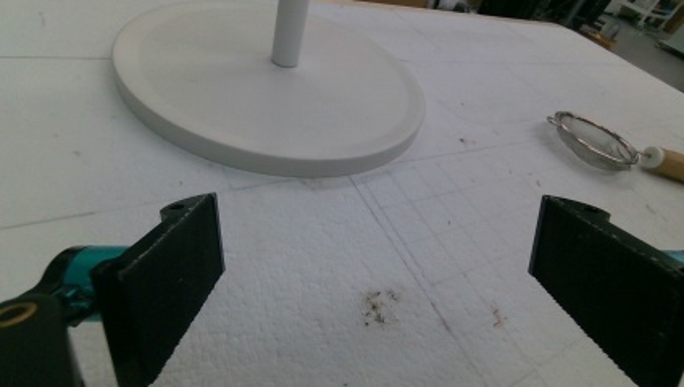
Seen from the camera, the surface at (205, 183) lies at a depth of 17.0 centimetres.
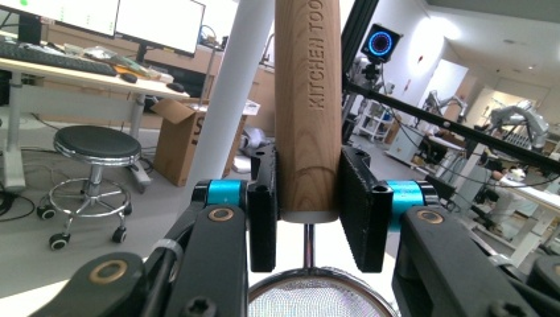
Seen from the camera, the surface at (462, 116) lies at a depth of 521.8 centimetres.
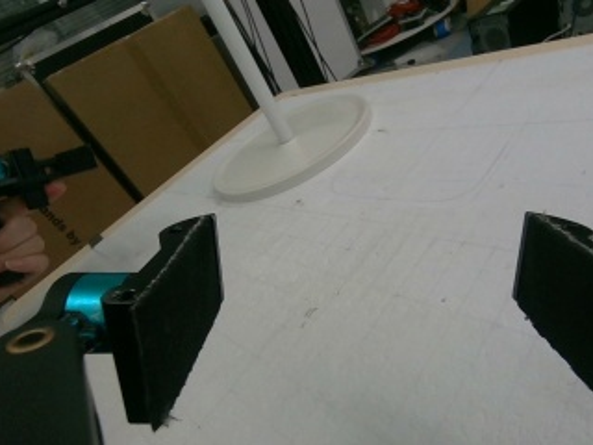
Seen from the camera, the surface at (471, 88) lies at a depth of 38.6 centimetres.
